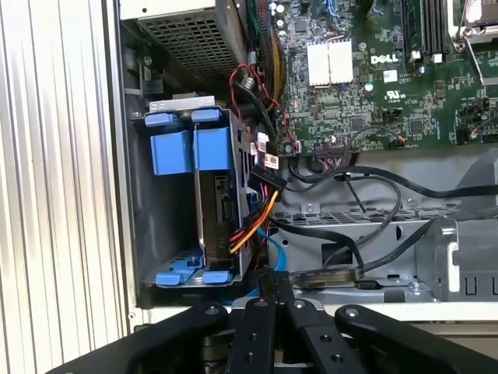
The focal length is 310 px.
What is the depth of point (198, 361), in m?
0.097
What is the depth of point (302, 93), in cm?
32.3
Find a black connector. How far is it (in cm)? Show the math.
Position in the image: (260, 175)
Edge pixels: (250, 174), (283, 191)
Apparent span = sqrt((283 - 250)**2 + (191 - 174)**2) = 37 px
Real span ~ 2.3 cm
Depth = focal length * real span / apparent span = 310 * 2.3 / 37 = 19.3 cm
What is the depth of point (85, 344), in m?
0.375
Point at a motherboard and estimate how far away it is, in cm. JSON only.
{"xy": [381, 62], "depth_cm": 31.4}
